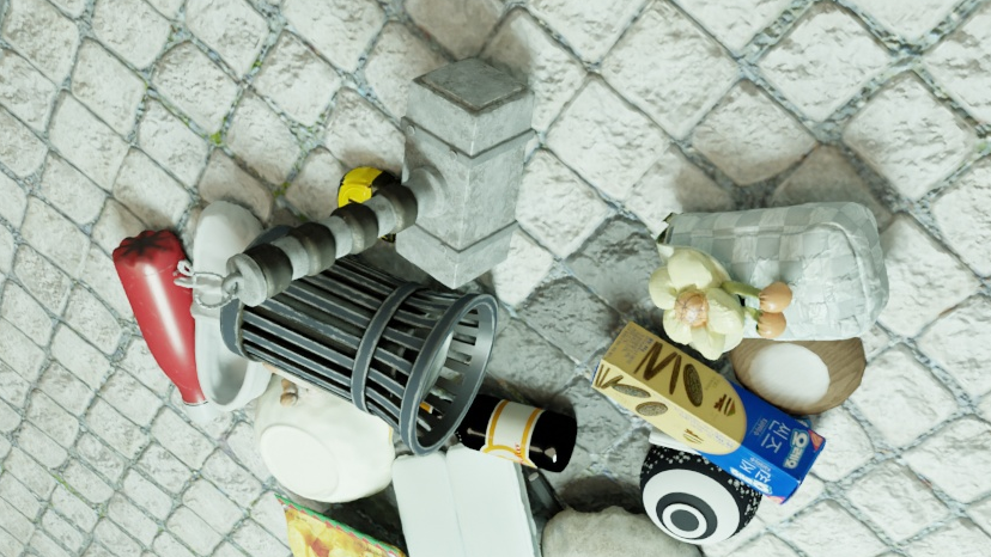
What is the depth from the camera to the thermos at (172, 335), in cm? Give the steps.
Edges: (140, 232), (207, 419)
Real size across the view ≈ 22.5 cm
Size in the image = sqrt((207 - 140)^2 + (419 - 232)^2) = 199 px
Focal length ≈ 1100 px
Depth = focal length * real size / size in the image = 1100 * 22.5 / 199 = 124.4 cm
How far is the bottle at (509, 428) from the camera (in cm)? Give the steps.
Edges: (463, 418), (573, 450)
Real size across the view ≈ 11.9 cm
Size in the image = sqrt((573 - 463)^2 + (450 - 418)^2) = 115 px
Depth = focal length * real size / size in the image = 1100 * 11.9 / 115 = 113.8 cm
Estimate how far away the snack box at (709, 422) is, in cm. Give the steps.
Edges: (606, 351), (807, 474)
Real size across the view ≈ 21.1 cm
Size in the image = sqrt((807 - 606)^2 + (474 - 351)^2) = 236 px
Depth = focal length * real size / size in the image = 1100 * 21.1 / 236 = 98.3 cm
